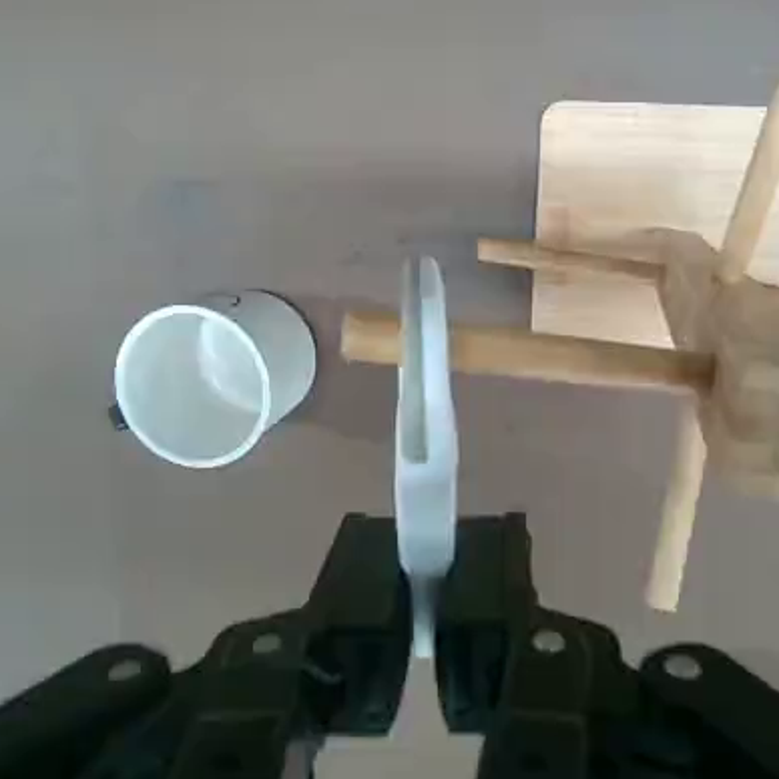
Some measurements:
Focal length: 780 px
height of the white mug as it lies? roughly 8.4 centimetres
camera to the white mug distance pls roughly 51.4 centimetres
